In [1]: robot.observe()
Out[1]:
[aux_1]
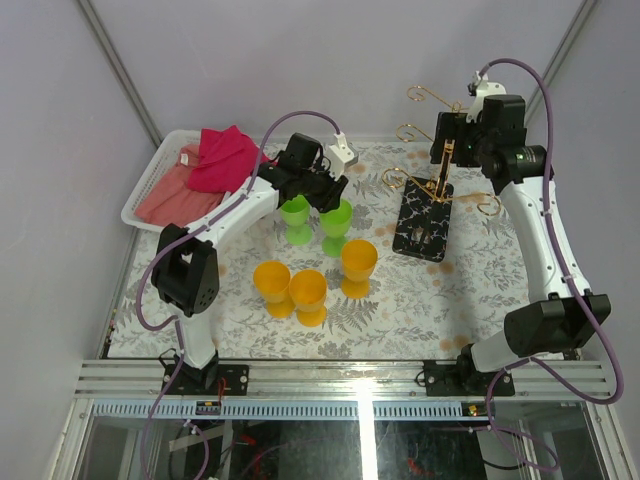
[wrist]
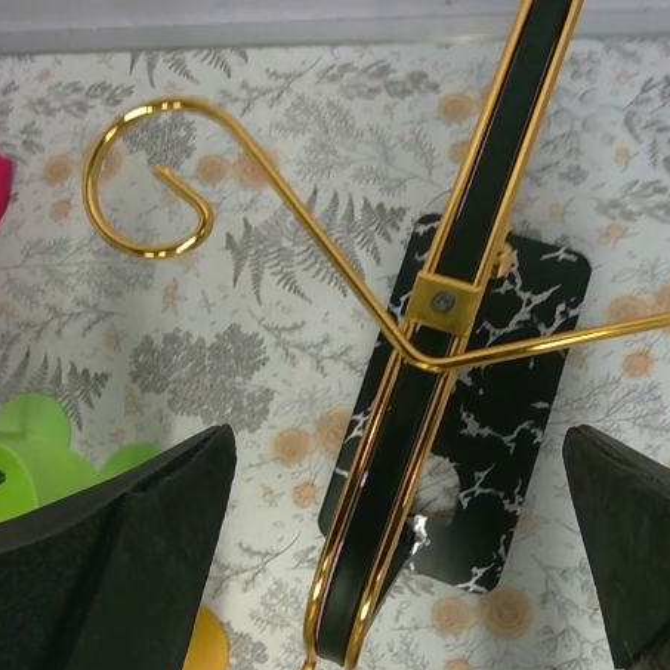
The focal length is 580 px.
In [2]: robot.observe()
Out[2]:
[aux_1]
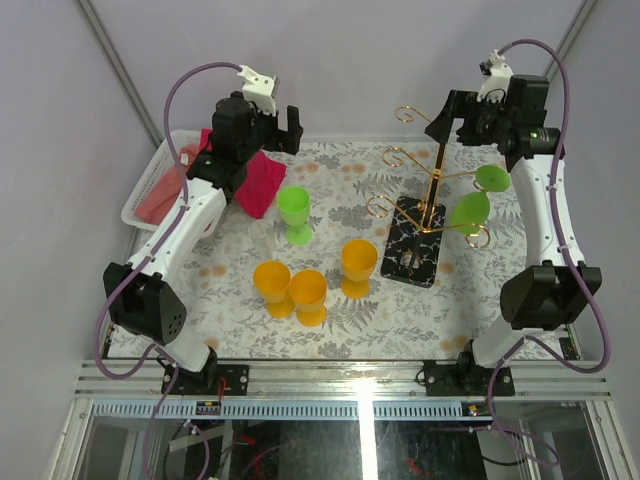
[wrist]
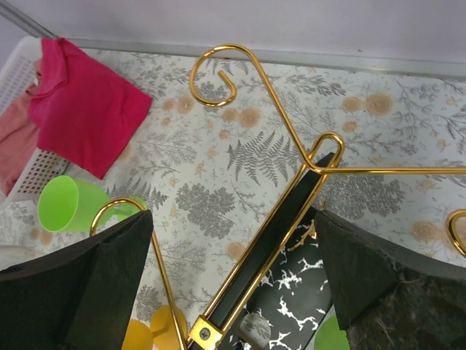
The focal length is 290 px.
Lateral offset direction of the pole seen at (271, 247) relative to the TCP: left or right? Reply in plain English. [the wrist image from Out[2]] To grasp the pole seen at (271, 247), the jaws have to slide right.
